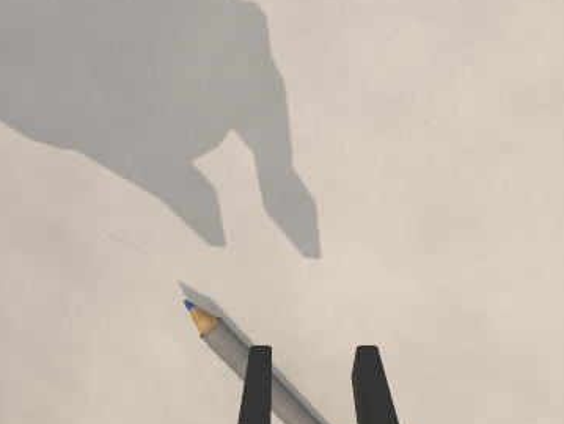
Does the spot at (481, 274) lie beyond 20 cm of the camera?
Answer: No
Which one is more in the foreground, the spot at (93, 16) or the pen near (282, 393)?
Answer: The spot at (93, 16)
